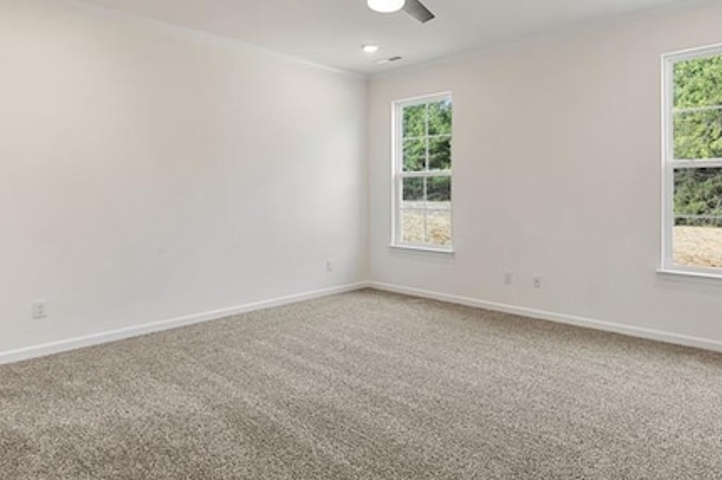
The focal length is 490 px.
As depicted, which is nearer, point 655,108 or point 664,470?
point 664,470

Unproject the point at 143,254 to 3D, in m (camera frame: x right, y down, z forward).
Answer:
(-1.85, 0.10, 4.27)

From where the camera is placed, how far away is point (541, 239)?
183 inches

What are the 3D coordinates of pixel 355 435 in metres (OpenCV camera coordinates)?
(-0.02, 0.95, 2.53)

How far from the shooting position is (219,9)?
380 centimetres

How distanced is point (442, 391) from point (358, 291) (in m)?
3.01

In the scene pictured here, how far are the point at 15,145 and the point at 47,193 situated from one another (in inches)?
15.8

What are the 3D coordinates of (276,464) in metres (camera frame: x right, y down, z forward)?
(-0.37, 0.98, 2.29)

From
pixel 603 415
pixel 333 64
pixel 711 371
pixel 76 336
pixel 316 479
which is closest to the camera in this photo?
pixel 316 479

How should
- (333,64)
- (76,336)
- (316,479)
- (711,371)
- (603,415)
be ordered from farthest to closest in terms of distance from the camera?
(333,64)
(76,336)
(711,371)
(603,415)
(316,479)

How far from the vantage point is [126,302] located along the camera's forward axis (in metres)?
4.20

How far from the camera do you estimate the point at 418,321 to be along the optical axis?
463cm

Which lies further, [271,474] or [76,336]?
[76,336]

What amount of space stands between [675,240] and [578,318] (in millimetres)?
1046

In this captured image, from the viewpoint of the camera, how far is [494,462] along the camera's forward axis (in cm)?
228

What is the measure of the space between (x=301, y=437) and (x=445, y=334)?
1.97 meters

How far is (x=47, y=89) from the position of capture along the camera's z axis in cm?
365

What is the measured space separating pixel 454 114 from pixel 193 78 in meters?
2.67

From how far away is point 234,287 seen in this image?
491 cm

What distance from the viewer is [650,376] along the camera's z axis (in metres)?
3.25

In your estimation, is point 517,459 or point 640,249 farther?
point 640,249

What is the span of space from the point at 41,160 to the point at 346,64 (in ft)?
10.4

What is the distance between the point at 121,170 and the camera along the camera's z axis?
4083 millimetres
